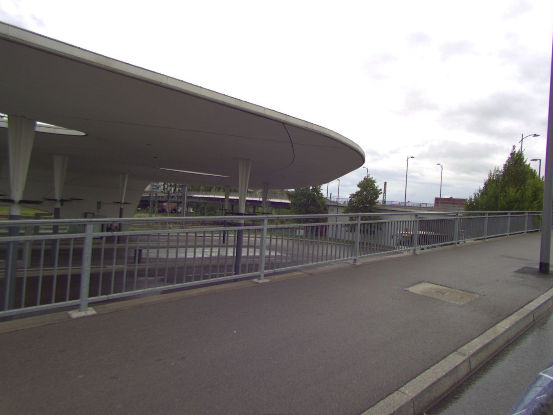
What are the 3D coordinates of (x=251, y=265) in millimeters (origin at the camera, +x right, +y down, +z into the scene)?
(-1973, 4406, 27311)

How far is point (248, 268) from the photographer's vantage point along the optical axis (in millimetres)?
25977

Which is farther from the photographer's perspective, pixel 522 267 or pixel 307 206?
pixel 307 206

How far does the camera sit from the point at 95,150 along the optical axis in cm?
1973

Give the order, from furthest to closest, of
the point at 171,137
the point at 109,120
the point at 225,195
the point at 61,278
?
the point at 225,195, the point at 61,278, the point at 171,137, the point at 109,120

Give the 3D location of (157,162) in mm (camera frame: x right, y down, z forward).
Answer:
(-7640, -2801, 21853)

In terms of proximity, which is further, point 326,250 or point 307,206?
point 307,206

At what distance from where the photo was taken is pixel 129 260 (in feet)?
82.1

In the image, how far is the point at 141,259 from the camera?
1011 inches

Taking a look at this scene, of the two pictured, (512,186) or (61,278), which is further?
(61,278)

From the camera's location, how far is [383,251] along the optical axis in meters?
7.64

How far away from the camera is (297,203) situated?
58.7 meters

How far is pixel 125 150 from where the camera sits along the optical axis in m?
18.9

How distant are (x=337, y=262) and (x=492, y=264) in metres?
25.8

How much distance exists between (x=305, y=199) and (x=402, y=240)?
51.3m

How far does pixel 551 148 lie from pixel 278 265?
22.8m

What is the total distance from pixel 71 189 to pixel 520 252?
42.6 meters

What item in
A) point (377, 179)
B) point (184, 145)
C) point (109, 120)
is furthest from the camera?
point (377, 179)

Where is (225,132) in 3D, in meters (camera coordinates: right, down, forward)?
(-1.94, -2.72, 12.93)

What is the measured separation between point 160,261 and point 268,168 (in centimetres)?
1046

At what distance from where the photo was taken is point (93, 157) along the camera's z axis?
21580mm

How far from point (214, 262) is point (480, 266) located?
21.3 m

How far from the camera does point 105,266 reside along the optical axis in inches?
839
